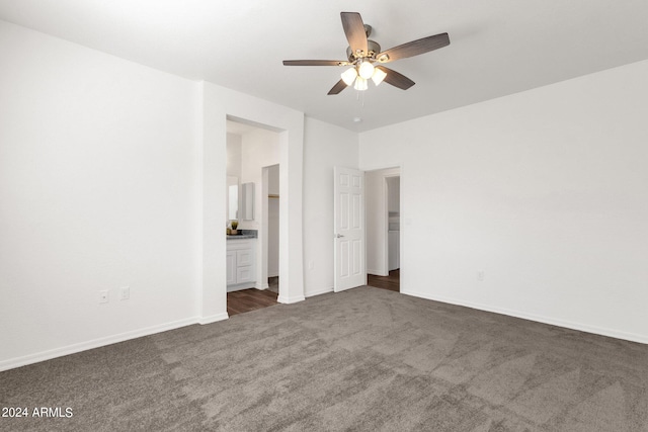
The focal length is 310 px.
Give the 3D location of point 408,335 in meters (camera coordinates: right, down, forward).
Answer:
(0.87, 1.24, 3.18)

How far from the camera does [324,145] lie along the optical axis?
5.10 m

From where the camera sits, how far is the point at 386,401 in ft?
6.65

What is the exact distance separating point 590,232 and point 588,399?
1.99m

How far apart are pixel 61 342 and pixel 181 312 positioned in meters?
1.04

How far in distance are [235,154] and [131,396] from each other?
483cm

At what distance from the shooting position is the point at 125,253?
3080 millimetres

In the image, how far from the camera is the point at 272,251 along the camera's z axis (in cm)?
625

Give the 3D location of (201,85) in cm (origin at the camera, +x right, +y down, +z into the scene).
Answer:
(-141, -151, 356)

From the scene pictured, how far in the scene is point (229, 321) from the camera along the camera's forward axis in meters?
3.62

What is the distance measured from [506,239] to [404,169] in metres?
1.84

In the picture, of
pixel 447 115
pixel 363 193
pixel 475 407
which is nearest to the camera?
pixel 475 407

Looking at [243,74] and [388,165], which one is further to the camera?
[388,165]

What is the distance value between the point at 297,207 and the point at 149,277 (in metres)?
2.10

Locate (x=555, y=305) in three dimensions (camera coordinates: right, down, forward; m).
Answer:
(2.67, 1.03, 3.55)

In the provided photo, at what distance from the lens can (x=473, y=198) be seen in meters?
4.25

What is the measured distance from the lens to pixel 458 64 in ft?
10.3

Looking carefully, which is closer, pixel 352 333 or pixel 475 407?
pixel 475 407

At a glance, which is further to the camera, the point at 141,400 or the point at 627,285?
the point at 627,285

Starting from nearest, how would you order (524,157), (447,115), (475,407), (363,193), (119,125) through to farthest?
(475,407) < (119,125) < (524,157) < (447,115) < (363,193)

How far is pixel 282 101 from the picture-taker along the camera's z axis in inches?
165

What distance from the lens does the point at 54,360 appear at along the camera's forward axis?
262cm

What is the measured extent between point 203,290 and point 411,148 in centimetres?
370
